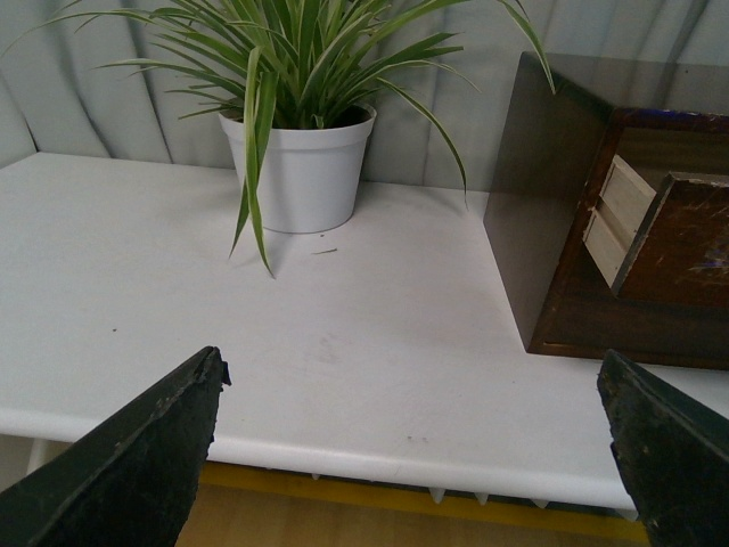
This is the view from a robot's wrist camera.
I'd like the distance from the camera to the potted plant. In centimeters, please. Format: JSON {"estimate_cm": 46.2}
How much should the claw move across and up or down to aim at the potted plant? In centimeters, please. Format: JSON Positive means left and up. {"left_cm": 9.5, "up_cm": 2.5}
